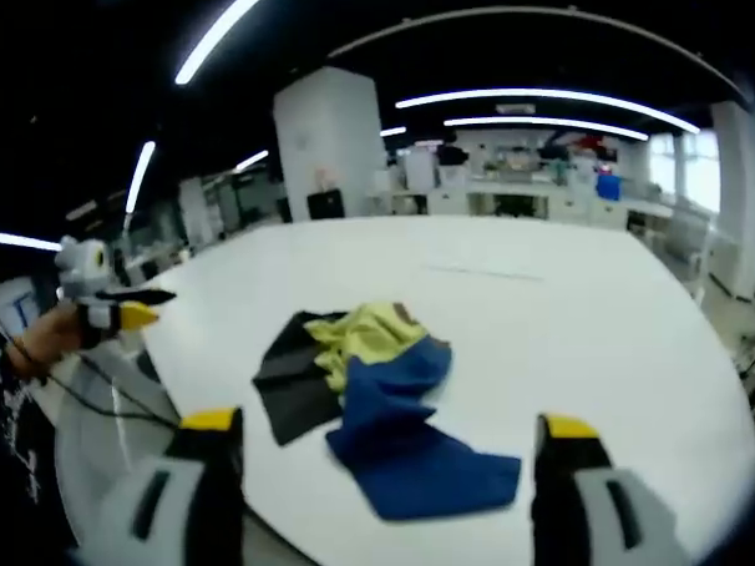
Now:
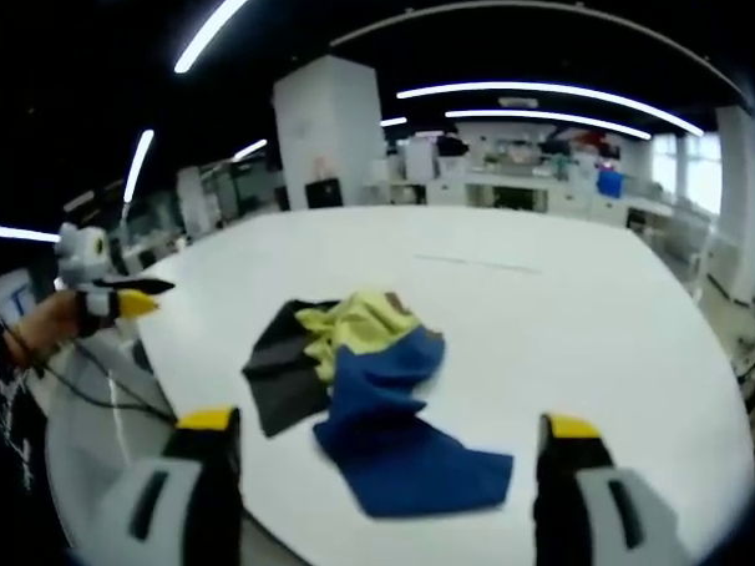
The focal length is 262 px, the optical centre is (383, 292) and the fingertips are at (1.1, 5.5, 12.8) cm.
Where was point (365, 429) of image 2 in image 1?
[377, 436]
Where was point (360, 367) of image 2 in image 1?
[371, 376]
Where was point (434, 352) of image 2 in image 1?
[441, 360]
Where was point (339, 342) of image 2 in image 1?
[349, 352]
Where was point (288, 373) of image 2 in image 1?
[299, 383]
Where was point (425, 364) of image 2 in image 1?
[432, 373]
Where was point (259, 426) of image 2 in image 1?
[271, 435]
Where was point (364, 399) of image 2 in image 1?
[375, 407]
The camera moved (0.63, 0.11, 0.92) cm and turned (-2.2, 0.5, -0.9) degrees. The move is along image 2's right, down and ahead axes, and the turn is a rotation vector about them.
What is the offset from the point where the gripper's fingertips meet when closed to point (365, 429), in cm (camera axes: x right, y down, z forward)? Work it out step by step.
Match in image 1: (377, 436)
Lens distortion: too large to triangulate
Depth ≈ 22.4 cm
Right of the camera ≈ -1.7 cm
Down from the camera ≈ 13.0 cm
Offset = (right, down, depth) - fingertips = (-1.7, 13.0, 22.4) - (1.1, 5.5, 12.8) = (-2.8, 7.5, 9.6) cm
Would the fingertips close on that exact spot? no
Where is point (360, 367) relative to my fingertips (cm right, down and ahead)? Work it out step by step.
Match in image 1: (371, 376)
Lens distortion: small
Corrected for the turn = (371, 376) rotated by (2.2, -0.5, 0.9) degrees = (368, 365)
Parallax in x = 368 - 360 = 8 px, too small to triangulate
Depth ≈ 25.5 cm
Right of the camera ≈ -2.3 cm
Down from the camera ≈ 7.5 cm
Offset = (right, down, depth) - fingertips = (-2.3, 7.5, 25.5) - (1.1, 5.5, 12.8) = (-3.4, 2.0, 12.7) cm
Would the fingertips close on that exact spot? no
